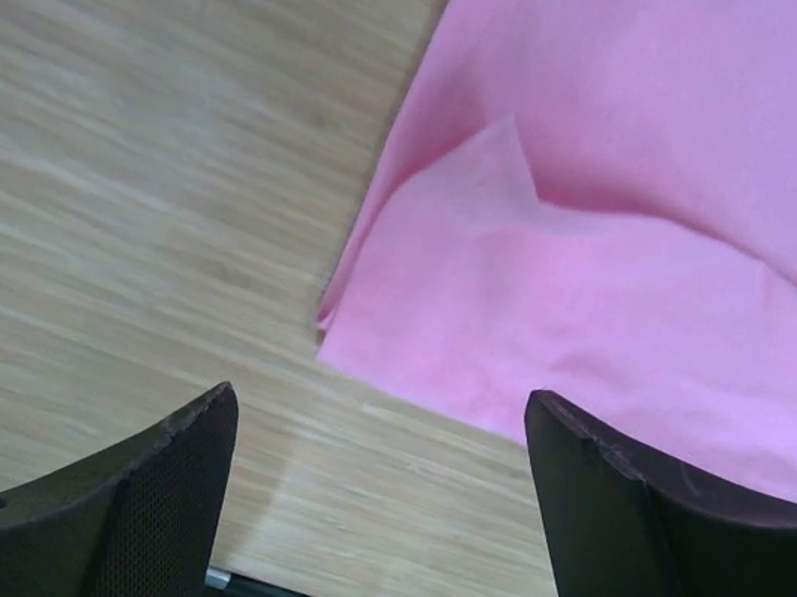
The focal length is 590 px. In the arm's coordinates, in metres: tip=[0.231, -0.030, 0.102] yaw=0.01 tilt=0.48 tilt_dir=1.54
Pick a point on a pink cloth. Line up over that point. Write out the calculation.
Pink cloth: pixel (619, 215)
Where the gripper would land: (382, 285)
Gap right in the image ≈ 0.090 m
Gap up in the image ≈ 0.028 m
Image right, in the arm's axes = (cos(yaw), sin(yaw)) = (cos(0.01), sin(0.01)) = (1.000, 0.010)
Image up, in the arm's axes = (-sin(yaw), cos(yaw)) = (-0.010, 1.000)
Move = gap right × image right + gap up × image up = 0.090 × (1.000, 0.010) + 0.028 × (-0.010, 1.000) = (0.090, 0.029) m
Goal = tip + move = (0.231, -0.030) + (0.090, 0.029) = (0.321, -0.001) m
Length of the move = √(0.090² + 0.029²) = 0.095 m
Lined up already (within 0.02 m)? 0.095 ≥ 0.02, so no
